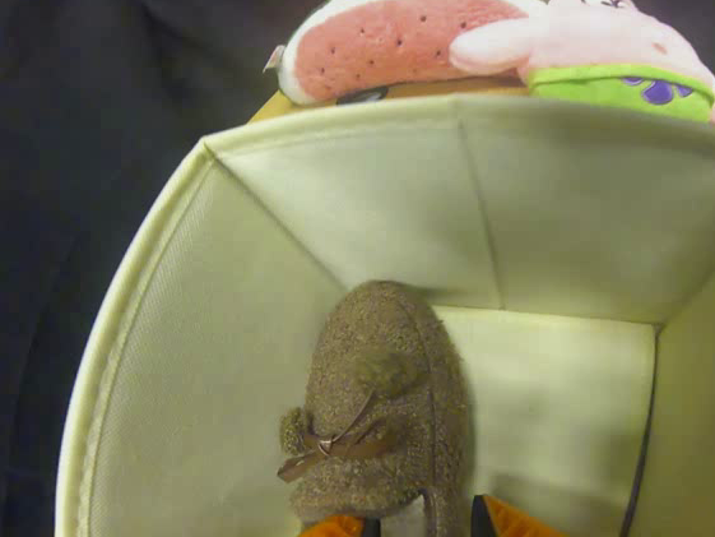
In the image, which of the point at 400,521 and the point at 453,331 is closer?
the point at 400,521

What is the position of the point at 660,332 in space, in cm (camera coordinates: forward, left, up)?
(18.4, -16.5, -3.4)

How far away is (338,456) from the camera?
160mm

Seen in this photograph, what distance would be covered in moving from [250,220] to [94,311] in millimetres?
672

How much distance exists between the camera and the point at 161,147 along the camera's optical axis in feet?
2.437

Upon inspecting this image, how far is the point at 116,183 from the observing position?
2.227 ft

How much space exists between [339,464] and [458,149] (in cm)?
14.4

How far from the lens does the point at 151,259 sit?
0.134 meters

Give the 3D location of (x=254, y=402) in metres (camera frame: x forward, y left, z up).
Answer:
(0.172, 0.047, -0.065)

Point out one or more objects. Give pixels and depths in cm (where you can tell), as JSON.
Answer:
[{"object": "brown furry shoe", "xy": [381, 399], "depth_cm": 17.0}, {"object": "box floor", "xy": [560, 412], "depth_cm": 19.2}, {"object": "watermelon-slice plush", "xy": [394, 36], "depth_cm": 32.3}, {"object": "pink star plush", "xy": [598, 36]}, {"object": "cream fabric storage box", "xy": [190, 374], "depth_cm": 14.4}]

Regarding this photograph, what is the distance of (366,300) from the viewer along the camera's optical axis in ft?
0.688

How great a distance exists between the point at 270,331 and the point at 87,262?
2.139 ft

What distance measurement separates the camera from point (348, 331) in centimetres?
20.4

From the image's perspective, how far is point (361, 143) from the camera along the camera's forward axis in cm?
13.1

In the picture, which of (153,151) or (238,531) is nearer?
(238,531)

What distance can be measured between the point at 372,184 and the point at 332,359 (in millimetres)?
101

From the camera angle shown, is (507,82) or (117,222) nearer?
(507,82)

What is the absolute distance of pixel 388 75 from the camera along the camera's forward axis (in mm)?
372
